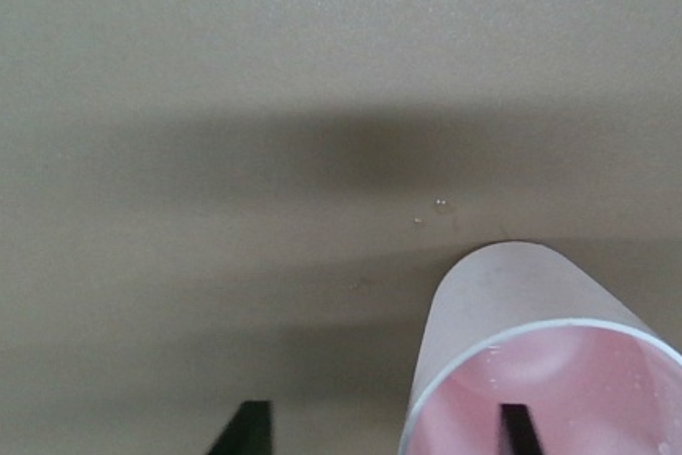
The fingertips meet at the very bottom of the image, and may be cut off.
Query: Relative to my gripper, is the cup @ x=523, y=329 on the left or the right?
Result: right
